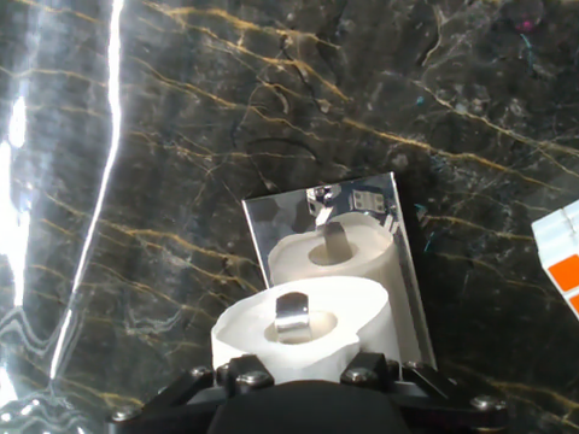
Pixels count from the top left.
More than 22 cm between the camera and pixel [356, 36]? Answer yes or no. Answer: yes
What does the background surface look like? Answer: It's a glossy, dark marble-patterned surface with golden-brown veins running across it.
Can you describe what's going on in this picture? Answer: A white paper roll sits on a shiny metal holder fixed to a dark, marble-patterned surface, and its reflection shows in the polished plate behind it. A black gripper reaches in from the bottom edge, close to the roll. Part of a white and orange item shows at the right edge, and bright streaks of light gleam on the left.
Need depth of pixel [218, 134] from the camera. Tell me briefly. Answer: It's 33.9 cm away.
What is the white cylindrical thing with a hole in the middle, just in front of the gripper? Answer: It's a roll of white paper that looks like toilet paper.
Can you tell if the point @ [343, 207] is more than 60 cm away from the camera? Answer yes or no. Answer: no
